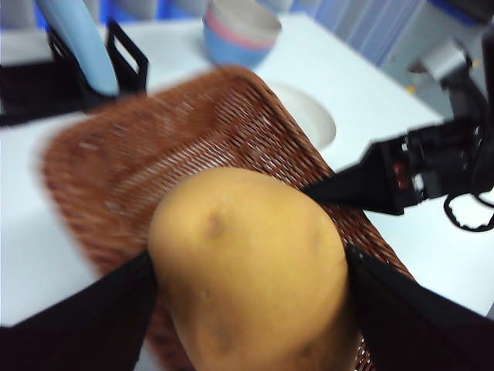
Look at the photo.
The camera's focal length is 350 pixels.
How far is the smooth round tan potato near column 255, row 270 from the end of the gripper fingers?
Something like 0.038 meters.

